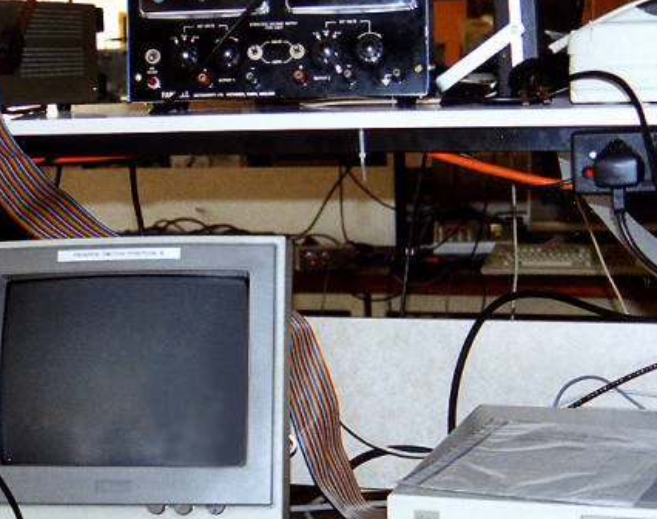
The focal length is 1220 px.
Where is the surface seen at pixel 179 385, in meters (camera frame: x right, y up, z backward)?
(-0.17, -0.14, -1.35)

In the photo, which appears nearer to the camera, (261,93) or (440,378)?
(261,93)

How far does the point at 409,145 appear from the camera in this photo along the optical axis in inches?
50.7

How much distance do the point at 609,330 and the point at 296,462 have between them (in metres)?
0.46

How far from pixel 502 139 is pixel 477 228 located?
2.39 metres

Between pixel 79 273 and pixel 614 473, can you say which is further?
pixel 79 273

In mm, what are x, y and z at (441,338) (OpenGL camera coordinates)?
(152, -106, -1646)

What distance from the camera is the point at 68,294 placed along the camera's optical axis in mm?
1386

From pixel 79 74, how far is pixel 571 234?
188 centimetres

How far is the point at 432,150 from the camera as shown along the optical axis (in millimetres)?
1283

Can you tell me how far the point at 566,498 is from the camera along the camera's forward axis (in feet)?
3.57

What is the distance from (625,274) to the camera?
2960mm

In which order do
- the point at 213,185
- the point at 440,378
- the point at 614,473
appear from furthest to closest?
the point at 213,185
the point at 440,378
the point at 614,473

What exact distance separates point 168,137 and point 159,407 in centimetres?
30

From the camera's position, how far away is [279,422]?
131 cm

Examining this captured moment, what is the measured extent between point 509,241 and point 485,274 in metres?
0.28

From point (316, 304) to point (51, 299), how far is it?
2.00m

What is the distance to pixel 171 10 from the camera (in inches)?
53.8

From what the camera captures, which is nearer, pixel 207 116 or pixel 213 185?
pixel 207 116

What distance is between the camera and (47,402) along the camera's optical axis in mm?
1375

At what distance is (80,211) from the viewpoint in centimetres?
143

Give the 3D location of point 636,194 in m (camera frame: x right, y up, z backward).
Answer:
(0.32, 0.07, -1.29)

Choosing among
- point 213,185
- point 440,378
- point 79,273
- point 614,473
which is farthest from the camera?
point 213,185
